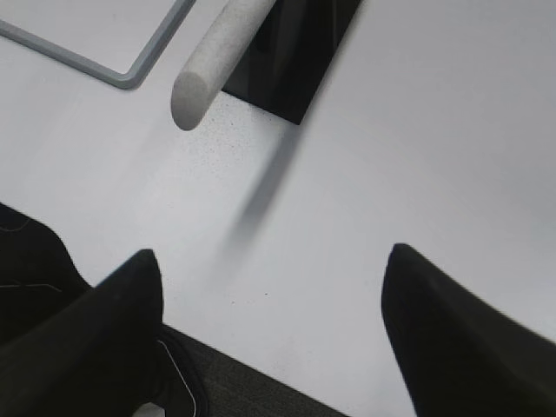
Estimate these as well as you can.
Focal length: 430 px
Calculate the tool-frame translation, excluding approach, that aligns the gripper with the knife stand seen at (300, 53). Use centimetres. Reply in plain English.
To line the gripper up with the knife stand seen at (300, 53) in its own frame, it should move 3 centimetres to the right and 3 centimetres up.
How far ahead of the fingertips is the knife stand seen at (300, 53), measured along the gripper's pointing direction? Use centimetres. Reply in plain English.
The axial distance from the jaws to the knife stand seen at (300, 53) is 28 centimetres.
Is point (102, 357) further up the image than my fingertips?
No.
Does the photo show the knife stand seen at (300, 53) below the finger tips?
No.
